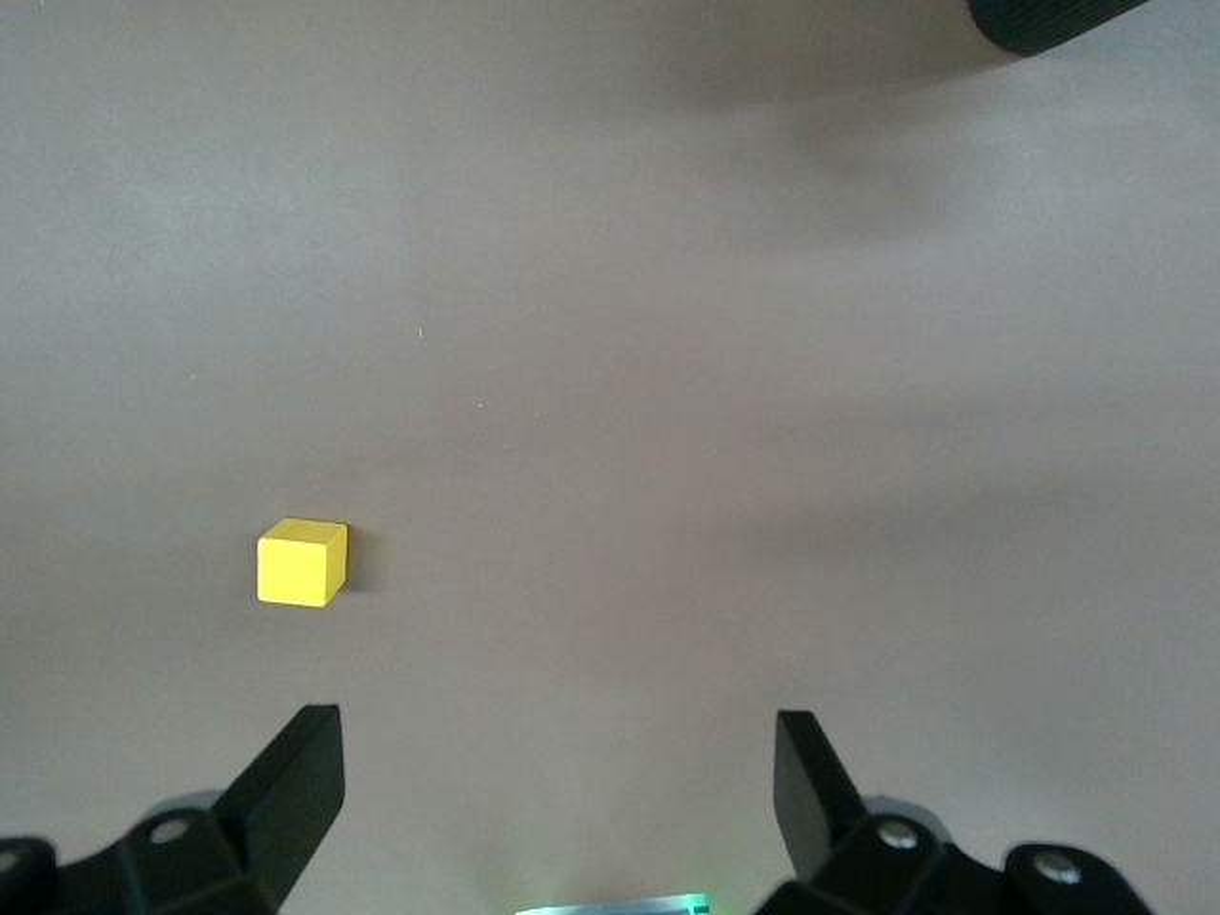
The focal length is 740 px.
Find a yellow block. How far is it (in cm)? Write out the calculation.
Pixel: (302, 553)
Edge pixels: (299, 606), (304, 518)
Size in the image = √((304 - 299)² + (606 - 518)²) = 88 px
True size ≈ 6.8 cm
Distance from the camera = focal length × true size / size in the image = 740 × 6.8 / 88 = 57.2 cm
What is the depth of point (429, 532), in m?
0.580
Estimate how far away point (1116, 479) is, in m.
0.583
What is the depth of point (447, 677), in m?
0.610
